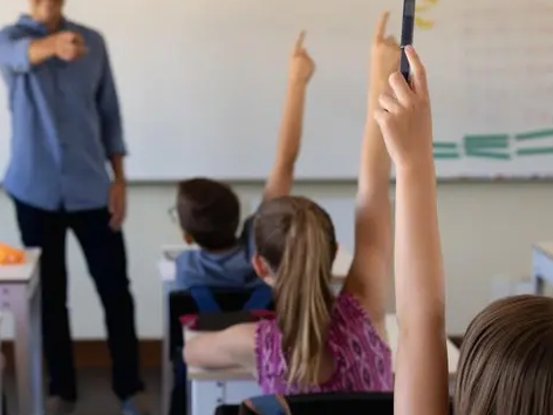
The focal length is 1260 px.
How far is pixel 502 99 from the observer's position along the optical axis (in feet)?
18.8

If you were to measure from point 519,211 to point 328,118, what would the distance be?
0.96m

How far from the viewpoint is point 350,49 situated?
223 inches

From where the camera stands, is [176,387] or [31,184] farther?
[31,184]

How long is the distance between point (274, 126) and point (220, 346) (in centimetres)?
303

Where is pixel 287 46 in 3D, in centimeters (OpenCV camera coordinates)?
(4, -69, 561)

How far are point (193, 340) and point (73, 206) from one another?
2.04m

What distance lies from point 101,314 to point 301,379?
11.1 ft

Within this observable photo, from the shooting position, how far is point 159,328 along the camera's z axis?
5.70m

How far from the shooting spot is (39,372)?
437 cm

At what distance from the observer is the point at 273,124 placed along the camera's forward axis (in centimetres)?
565

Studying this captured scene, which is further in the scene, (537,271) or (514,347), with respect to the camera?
(537,271)

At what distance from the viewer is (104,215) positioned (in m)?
4.75

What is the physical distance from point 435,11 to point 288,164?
2286 mm

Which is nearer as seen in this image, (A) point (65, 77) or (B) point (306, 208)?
(B) point (306, 208)

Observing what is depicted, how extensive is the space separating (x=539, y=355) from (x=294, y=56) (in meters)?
2.23

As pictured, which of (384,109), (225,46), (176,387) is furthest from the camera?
(225,46)

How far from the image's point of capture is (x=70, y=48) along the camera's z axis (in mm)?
4231

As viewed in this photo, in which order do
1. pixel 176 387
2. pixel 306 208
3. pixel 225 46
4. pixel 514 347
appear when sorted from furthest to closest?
pixel 225 46 > pixel 176 387 > pixel 306 208 > pixel 514 347

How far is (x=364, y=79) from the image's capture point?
5.71 meters

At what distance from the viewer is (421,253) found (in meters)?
1.64

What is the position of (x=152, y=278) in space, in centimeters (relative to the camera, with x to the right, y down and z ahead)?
(-56, 32, 571)

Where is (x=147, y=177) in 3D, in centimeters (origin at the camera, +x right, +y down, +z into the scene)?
(-57, -13, 562)
